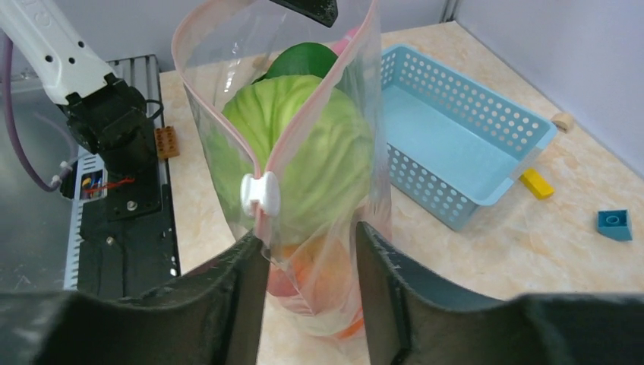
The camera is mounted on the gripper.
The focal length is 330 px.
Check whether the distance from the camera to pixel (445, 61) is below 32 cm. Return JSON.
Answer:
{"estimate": false}
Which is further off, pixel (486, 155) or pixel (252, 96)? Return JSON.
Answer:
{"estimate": "pixel (486, 155)"}
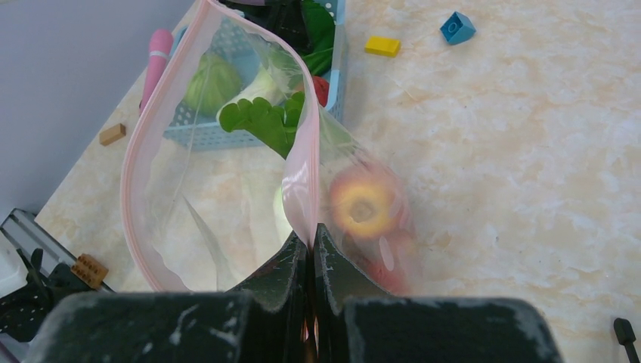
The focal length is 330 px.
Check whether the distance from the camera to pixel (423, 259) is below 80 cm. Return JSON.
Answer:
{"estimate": true}
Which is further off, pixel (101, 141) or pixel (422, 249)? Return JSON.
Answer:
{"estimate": "pixel (101, 141)"}
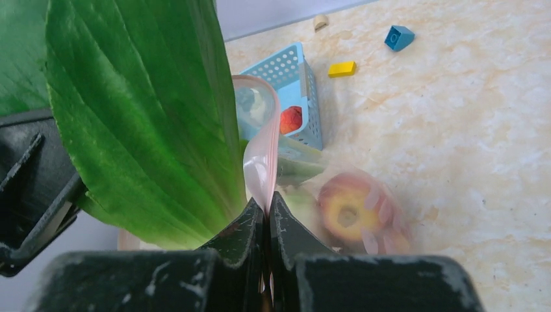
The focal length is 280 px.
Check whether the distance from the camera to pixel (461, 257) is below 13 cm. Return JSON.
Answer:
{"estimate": false}
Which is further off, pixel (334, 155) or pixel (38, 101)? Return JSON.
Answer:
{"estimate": "pixel (334, 155)"}
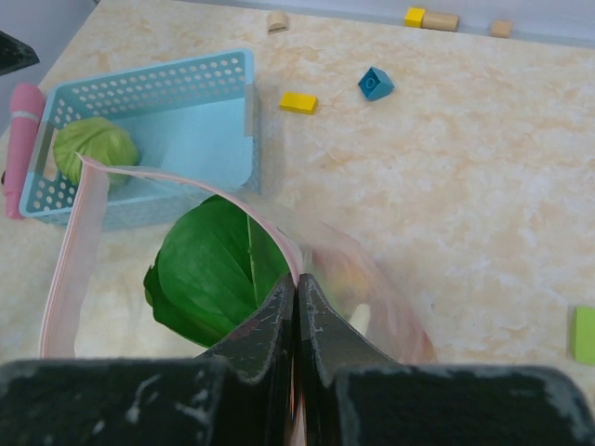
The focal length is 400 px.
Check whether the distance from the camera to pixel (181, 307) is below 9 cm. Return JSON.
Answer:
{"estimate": false}
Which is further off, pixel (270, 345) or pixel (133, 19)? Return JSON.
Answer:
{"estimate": "pixel (133, 19)"}
